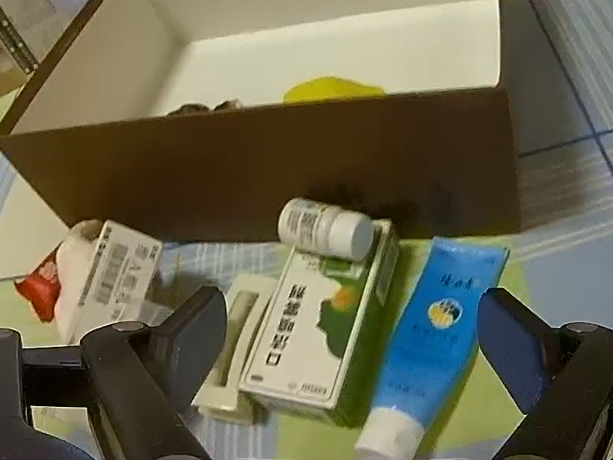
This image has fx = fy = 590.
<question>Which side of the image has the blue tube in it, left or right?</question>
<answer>Right</answer>
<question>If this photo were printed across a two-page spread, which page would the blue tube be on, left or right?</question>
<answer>Right</answer>
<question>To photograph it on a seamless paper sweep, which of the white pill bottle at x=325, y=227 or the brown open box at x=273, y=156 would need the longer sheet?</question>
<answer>The brown open box</answer>
